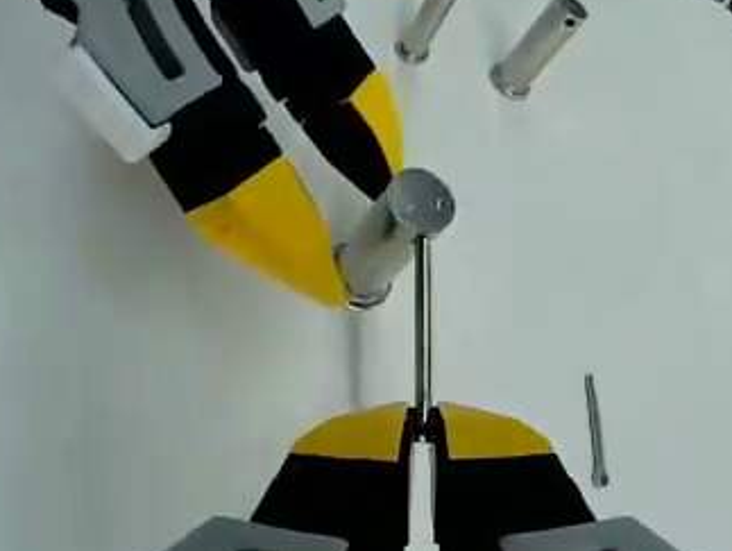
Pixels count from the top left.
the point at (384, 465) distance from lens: 8.6 centimeters
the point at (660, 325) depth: 22.1 centimeters
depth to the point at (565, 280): 21.1 centimeters
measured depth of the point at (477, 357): 18.4 centimeters
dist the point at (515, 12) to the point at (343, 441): 29.8 centimeters
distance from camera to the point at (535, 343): 19.4 centimeters
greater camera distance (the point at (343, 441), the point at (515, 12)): the point at (515, 12)
